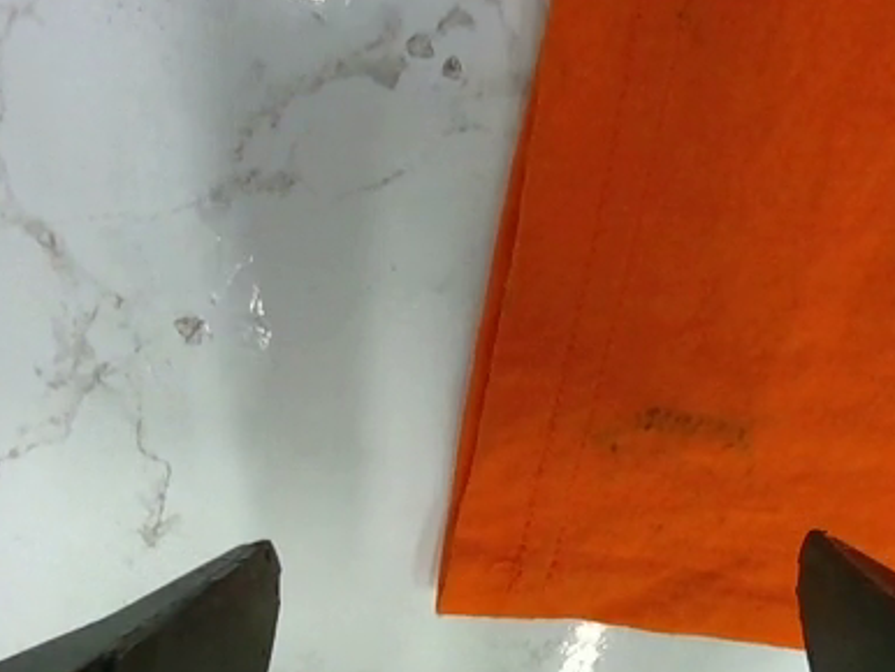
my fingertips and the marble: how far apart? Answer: Approximately 8.7 centimeters
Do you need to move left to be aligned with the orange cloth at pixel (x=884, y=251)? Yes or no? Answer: No
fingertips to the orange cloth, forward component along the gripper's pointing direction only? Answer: Approximately 4.2 centimeters
